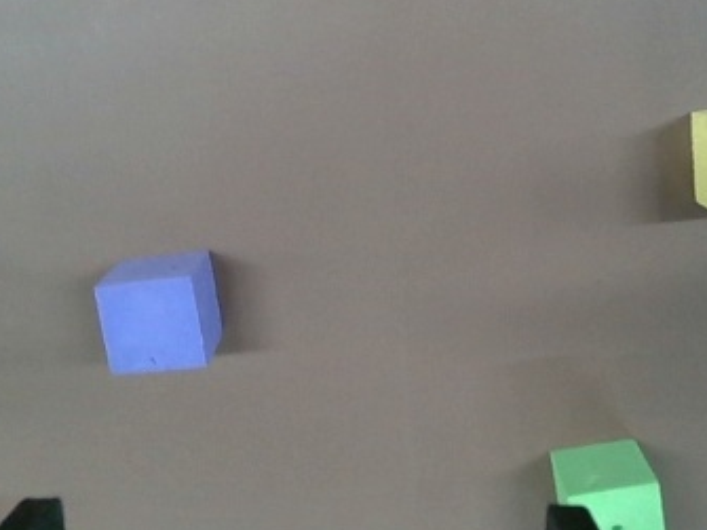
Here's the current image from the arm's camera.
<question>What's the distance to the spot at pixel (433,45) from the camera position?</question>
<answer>About 51.5cm from the camera.</answer>
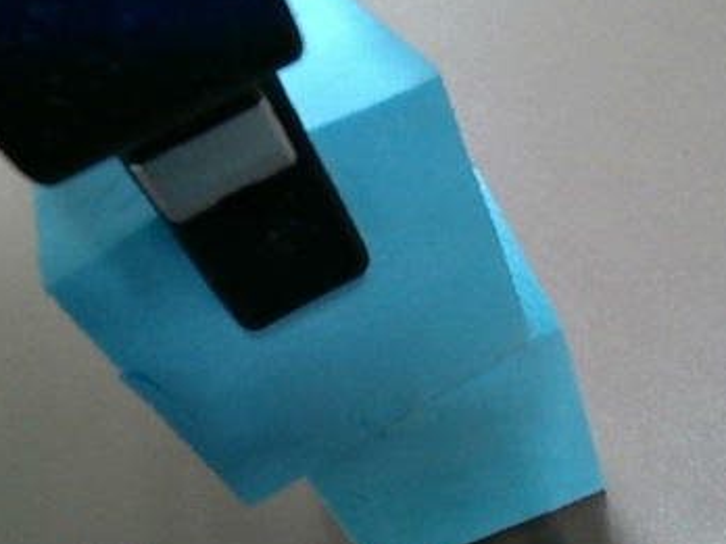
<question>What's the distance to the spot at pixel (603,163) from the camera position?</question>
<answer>About 27.0cm from the camera.</answer>
